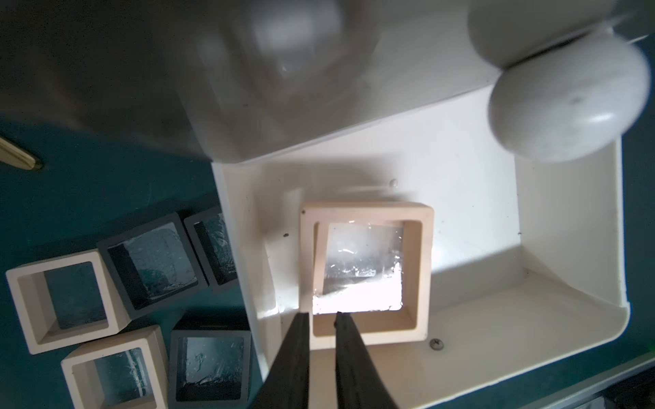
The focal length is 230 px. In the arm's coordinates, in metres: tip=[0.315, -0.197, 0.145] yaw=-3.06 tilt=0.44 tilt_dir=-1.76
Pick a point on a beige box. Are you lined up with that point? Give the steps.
Beige box: pixel (78, 364)
Going straight down, the gripper lands at: (317, 294)
Gap right in the image: about -0.199 m
Gap up in the image: about -0.087 m
Image right, in the arm's axes = (cos(yaw), sin(yaw)) = (cos(-3.06), sin(-3.06)) = (-0.997, -0.082)
Image up, in the arm's axes = (-sin(yaw), cos(yaw)) = (0.082, -0.997)
Move = gap right * image right + gap up * image up = -0.199 * (-0.997, -0.082) + (-0.087) * (0.082, -0.997) = (0.191, 0.103) m
Target = tip + move = (0.315, -0.197) + (0.191, 0.103) = (0.506, -0.094) m
Distance to move = sqrt(0.191^2 + 0.103^2) = 0.217 m
Lined up (within 0.02 m)? 0.217 >= 0.02, so no
